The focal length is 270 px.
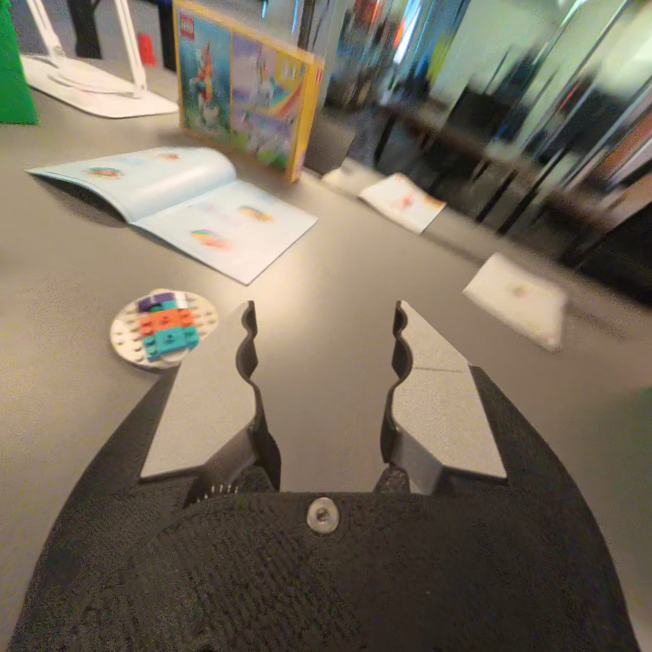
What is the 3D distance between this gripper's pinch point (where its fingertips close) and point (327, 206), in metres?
0.304

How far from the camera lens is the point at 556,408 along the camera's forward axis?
0.872ft

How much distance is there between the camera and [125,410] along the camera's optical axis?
6.06 inches

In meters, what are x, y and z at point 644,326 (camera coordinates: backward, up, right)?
(-0.471, -0.001, 0.548)

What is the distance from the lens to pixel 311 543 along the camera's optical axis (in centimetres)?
4.7

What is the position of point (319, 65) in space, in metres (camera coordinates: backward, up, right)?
(-0.346, 0.330, -0.008)

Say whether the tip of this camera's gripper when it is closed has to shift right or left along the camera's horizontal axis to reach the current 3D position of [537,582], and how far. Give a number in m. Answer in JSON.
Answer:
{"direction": "right", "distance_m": 0.033}

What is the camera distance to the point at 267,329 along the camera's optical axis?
0.222m

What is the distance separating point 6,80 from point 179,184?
198mm

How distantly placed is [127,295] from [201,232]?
10.3 centimetres

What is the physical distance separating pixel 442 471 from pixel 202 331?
0.180 meters

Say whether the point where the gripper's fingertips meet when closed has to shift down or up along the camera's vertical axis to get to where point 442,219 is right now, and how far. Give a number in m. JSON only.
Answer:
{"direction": "up", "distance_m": 0.189}

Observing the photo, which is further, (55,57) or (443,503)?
(55,57)

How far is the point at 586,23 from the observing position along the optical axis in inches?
147.44

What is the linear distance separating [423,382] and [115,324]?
7.83 inches

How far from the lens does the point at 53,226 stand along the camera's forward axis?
0.745ft

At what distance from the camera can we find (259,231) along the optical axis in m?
0.308

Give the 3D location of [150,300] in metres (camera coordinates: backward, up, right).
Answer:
(-0.197, 0.019, -0.126)

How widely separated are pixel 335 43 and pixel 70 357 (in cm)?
581.5

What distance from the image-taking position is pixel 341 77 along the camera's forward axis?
4.651 m

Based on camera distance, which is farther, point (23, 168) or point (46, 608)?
point (23, 168)

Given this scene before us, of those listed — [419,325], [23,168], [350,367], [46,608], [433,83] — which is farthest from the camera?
[433,83]

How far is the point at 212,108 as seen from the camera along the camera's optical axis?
0.392 m

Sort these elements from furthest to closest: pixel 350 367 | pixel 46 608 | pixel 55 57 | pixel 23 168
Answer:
pixel 55 57
pixel 23 168
pixel 350 367
pixel 46 608

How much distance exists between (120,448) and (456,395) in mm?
89

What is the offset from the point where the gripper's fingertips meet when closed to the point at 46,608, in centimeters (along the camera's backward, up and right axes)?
(11.0, -5.8, -4.4)

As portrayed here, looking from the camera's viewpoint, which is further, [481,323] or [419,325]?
[481,323]
